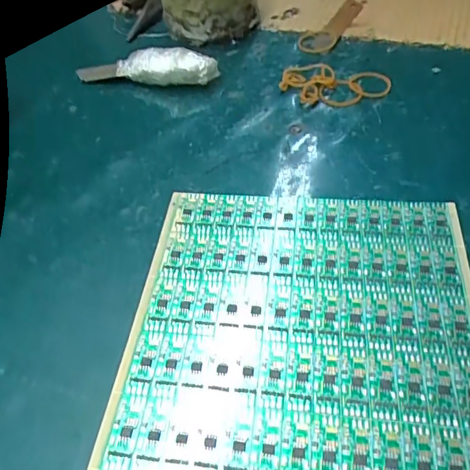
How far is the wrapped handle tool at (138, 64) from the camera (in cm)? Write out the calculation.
Edge pixels: (75, 71), (219, 71)
Actual size parallel to the image plane ≈ 11.5 cm
Size in the image = 219 − 75 = 144 px
Focal length ≈ 480 px
Depth = focal length × actual size ÷ size in the image = 480 × 11.5 ÷ 144 = 38.3 cm
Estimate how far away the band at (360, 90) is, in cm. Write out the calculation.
Edge pixels: (347, 85), (391, 85)
Actual size parallel to the image plane ≈ 3.3 cm
Size in the image = 391 − 347 = 44 px
Depth = focal length × actual size ÷ size in the image = 480 × 3.3 ÷ 44 = 36.0 cm
